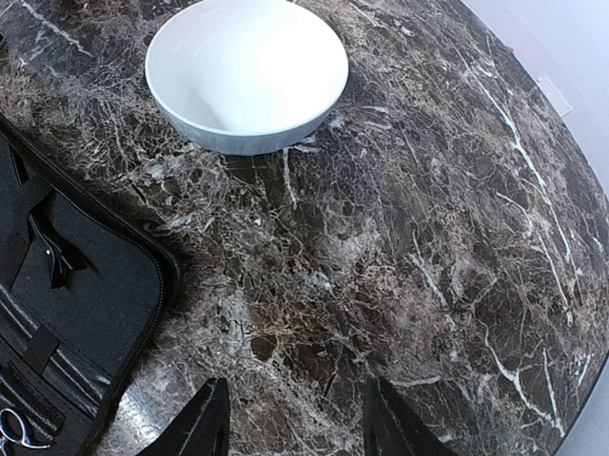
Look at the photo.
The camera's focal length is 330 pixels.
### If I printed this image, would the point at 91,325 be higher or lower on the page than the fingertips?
Higher.

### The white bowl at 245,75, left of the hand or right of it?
left

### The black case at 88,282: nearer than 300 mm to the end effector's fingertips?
Yes.

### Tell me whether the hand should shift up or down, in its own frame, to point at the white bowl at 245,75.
up

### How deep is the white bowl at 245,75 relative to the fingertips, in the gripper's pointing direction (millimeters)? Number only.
180

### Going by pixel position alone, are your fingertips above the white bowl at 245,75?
No.

